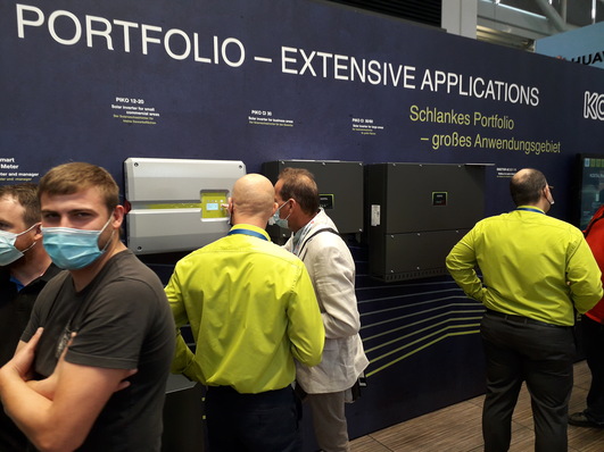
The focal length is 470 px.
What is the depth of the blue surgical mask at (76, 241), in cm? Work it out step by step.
Opposite edges: (41, 229), (112, 218)
True size: about 15.3 cm
Apparent size = sqrt((112 - 41)^2 + (229 - 218)^2) = 72 px
Distance = focal length * true size / apparent size = 470 * 15.3 / 72 = 99.9 cm
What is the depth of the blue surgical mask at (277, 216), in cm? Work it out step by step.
Opposite edges: (286, 201), (286, 228)
True size: about 11.8 cm
Apparent size = 228 - 201 = 27 px
Distance = focal length * true size / apparent size = 470 * 11.8 / 27 = 205.4 cm
